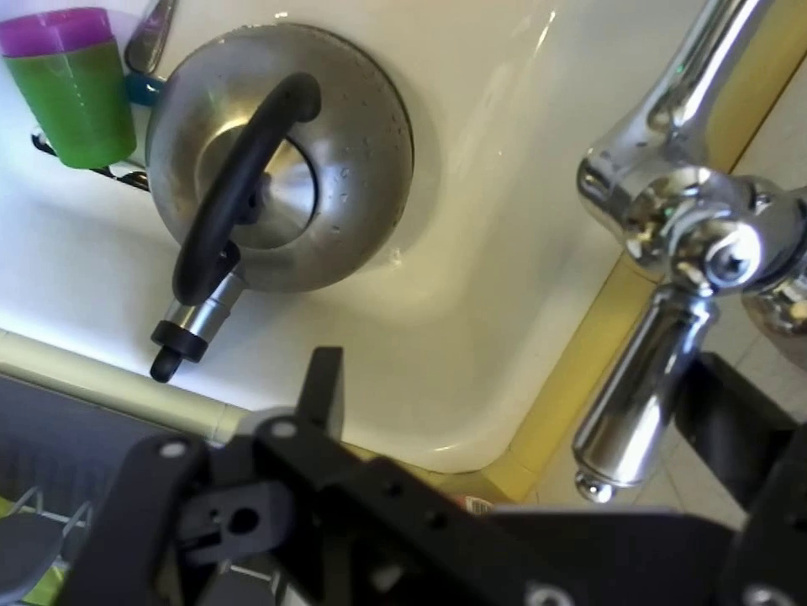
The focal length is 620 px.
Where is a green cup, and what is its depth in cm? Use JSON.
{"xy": [76, 106], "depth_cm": 44.1}
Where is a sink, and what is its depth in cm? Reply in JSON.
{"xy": [475, 362], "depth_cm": 46.7}
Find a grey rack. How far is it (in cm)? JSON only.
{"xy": [9, 421], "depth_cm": 38.6}
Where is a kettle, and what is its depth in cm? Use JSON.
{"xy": [361, 194], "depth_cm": 39.6}
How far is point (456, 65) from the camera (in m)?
0.465
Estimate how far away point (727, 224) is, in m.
0.135
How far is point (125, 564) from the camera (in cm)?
8.2
